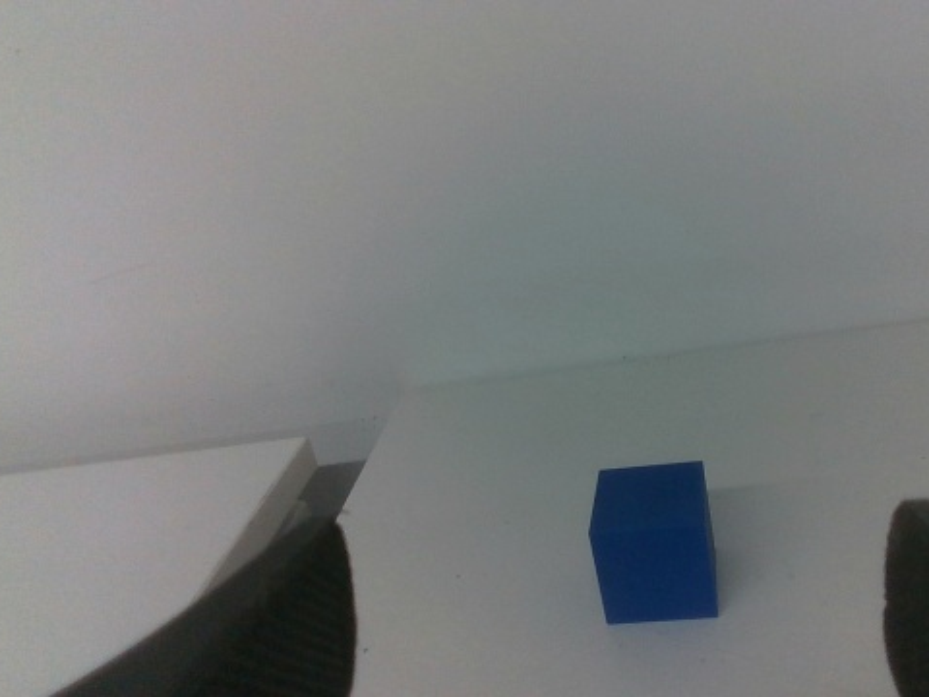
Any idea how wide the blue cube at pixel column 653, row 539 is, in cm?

5.1 cm

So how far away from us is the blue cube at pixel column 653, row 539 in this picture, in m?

0.371 m

